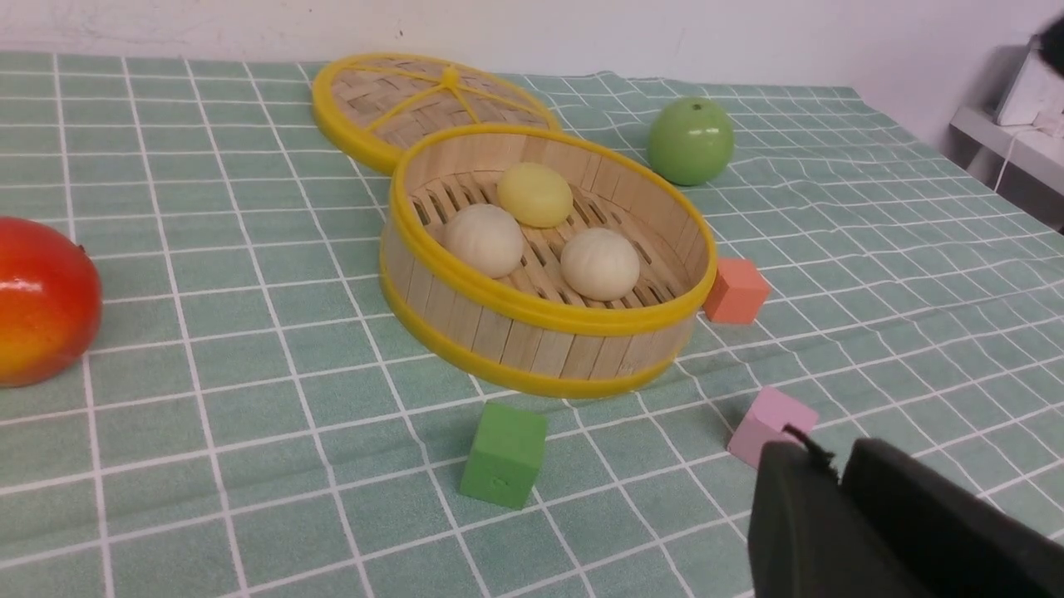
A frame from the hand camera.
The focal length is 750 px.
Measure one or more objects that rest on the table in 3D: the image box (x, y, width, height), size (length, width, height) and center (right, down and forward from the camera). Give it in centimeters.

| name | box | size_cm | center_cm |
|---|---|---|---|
| green block | [460, 402, 87, 107] | [3.4, 3.4, 3.4] | [-1.5, 8.2, 37.9] |

